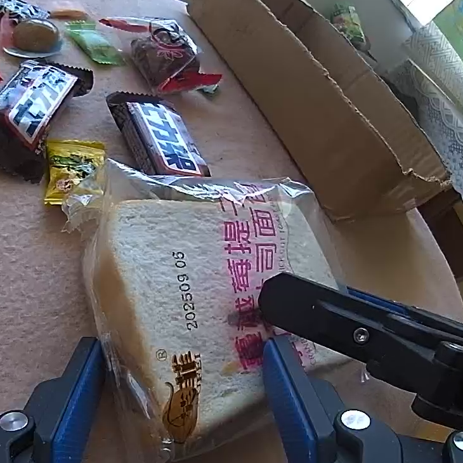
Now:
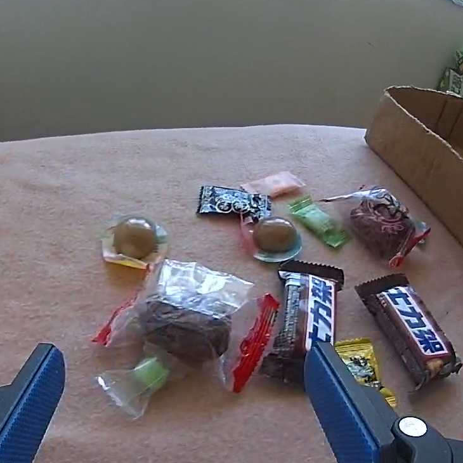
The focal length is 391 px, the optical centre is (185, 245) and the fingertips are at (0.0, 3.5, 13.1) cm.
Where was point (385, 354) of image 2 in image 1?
[119, 164]
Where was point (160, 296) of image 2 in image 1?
out of view
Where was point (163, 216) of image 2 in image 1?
out of view
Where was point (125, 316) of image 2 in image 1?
out of view
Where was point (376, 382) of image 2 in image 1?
[93, 183]
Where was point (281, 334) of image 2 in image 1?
out of view
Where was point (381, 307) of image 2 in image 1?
[128, 116]
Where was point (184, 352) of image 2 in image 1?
out of view
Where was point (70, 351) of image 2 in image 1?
out of view
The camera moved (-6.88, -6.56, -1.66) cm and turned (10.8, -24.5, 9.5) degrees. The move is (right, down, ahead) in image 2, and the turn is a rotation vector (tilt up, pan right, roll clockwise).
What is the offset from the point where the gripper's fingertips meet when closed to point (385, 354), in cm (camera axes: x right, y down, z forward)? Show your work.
In image 1: (119, 164)
Lens distortion: too large to triangulate
Depth ≈ 19.6 cm
Right of the camera ≈ 11.4 cm
Down from the camera ≈ 6.3 cm
From the fingertips = (right, down, depth) - fingertips = (11.4, 6.3, 19.6) - (0.0, 3.5, 13.1) = (11.4, 2.8, 6.5) cm
Between the fingers? no
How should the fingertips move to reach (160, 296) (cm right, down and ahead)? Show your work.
In image 1: out of view, so can't triangulate
Depth ≈ 18.3 cm
Right of the camera = (x - centre x) × depth / focal length = (160 - 185) × 18.3 / 391 = -1.2 cm
Down from the camera = (y - centre y) × depth / focal length = (296 - 245) × 18.3 / 391 = 2.4 cm
From the fingertips = (right, down, depth) - fingertips = (-1.2, 2.4, 18.3) - (0.0, 3.5, 13.1) = (-1.2, -1.1, 5.2) cm
Between the fingers? no
